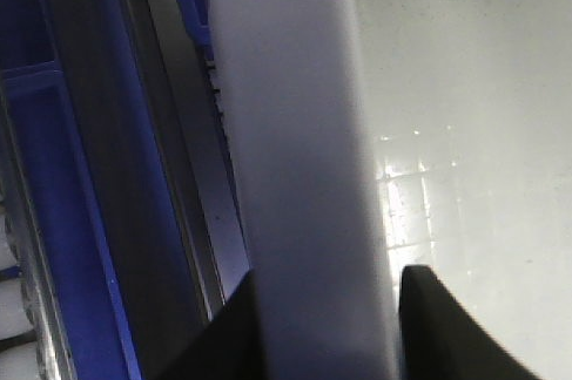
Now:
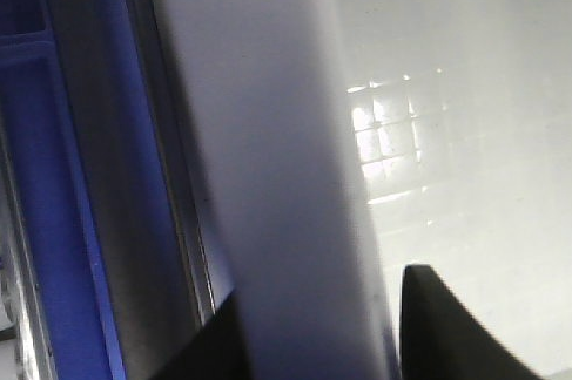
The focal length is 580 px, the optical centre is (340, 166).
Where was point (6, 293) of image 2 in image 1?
[26, 299]
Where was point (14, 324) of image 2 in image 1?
[35, 327]
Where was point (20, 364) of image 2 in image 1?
[42, 364]
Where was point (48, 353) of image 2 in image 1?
[68, 354]
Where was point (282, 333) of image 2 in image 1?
moved
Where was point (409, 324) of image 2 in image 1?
on the gripper
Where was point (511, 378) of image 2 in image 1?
on the gripper
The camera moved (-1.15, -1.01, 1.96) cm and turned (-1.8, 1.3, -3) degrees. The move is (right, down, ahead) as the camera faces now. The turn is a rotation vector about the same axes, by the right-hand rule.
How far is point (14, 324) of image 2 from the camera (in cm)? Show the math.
In image 1: (35, 327)
Lens distortion: small
Without the rotation = (35, 327) rotated by (1.8, -1.3, 3) degrees = (13, 293)
Shift in y = 293 − 324 = -31 px
Pixels from centre = 293 − 166 = 127 px
Depth = (focal length × move down − pixels from centre × move ahead) ÷ shift = (580 × (-1.01) − 127 × 1.96) ÷ (-31) = (-585.8 − 248.92) ÷ (-31) = -834.72 ÷ (-31) = 26.9 cm
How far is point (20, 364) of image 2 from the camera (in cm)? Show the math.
In image 1: (42, 364)
Lens distortion: small
Without the rotation = (42, 364) rotated by (1.8, -1.3, 3) degrees = (19, 330)
Shift in y = 330 − 364 = -34 px
Pixels from centre = 330 − 166 = 164 px
Depth = (focal length × move down − pixels from centre × move ahead) ÷ shift = (580 × (-1.01) − 164 × 1.96) ÷ (-34) = (-585.8 − 321.44) ÷ (-34) = -907.24 ÷ (-34) = 26.7 cm
